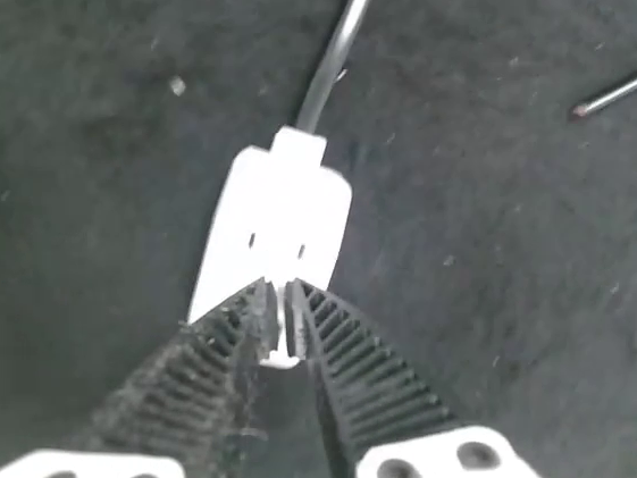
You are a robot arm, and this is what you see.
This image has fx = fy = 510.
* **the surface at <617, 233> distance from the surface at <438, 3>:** 8.3 centimetres.
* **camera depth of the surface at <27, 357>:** 13.8 centimetres.
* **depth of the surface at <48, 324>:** 13.6 centimetres.
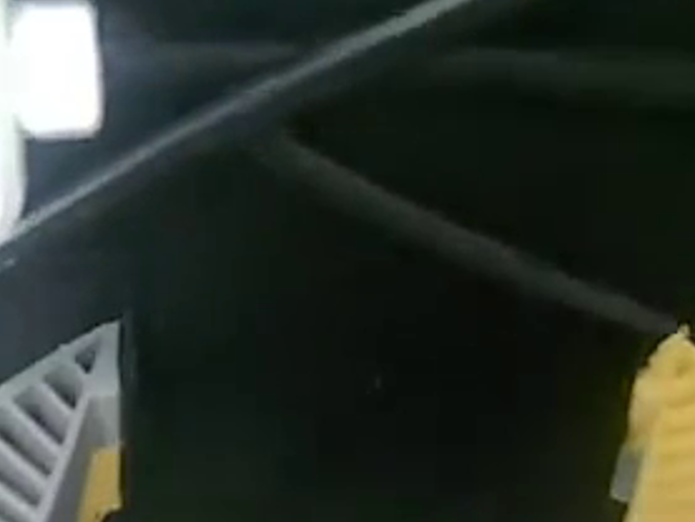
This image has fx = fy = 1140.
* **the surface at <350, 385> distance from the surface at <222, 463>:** 1.7 centimetres.
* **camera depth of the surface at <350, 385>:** 12.5 centimetres.
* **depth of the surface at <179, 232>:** 11.5 centimetres.
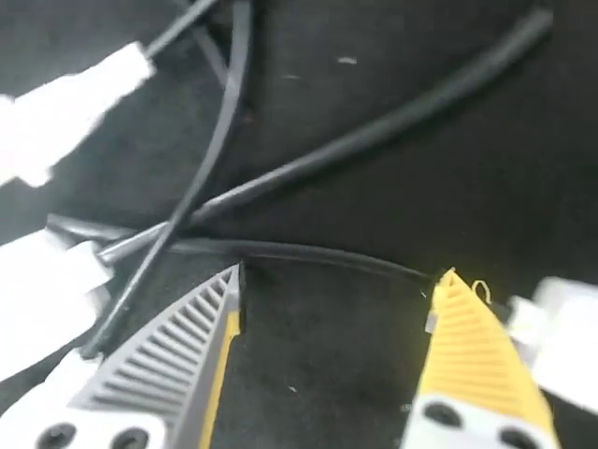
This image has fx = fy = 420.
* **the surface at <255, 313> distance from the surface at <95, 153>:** 6.4 centimetres.
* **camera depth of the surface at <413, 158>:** 11.8 centimetres.
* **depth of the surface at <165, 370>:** 8.6 centimetres.
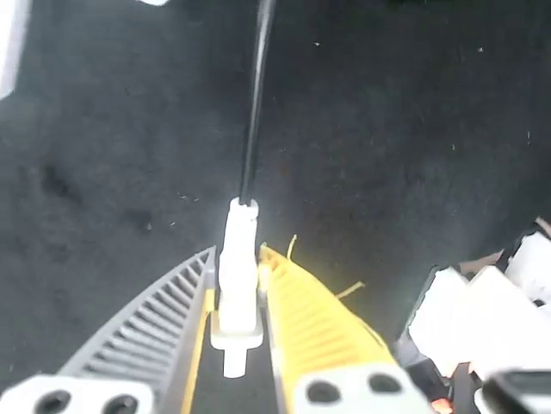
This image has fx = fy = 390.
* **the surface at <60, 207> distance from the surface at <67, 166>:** 2.1 centimetres.
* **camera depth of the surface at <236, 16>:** 14.7 centimetres.
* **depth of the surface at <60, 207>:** 17.4 centimetres.
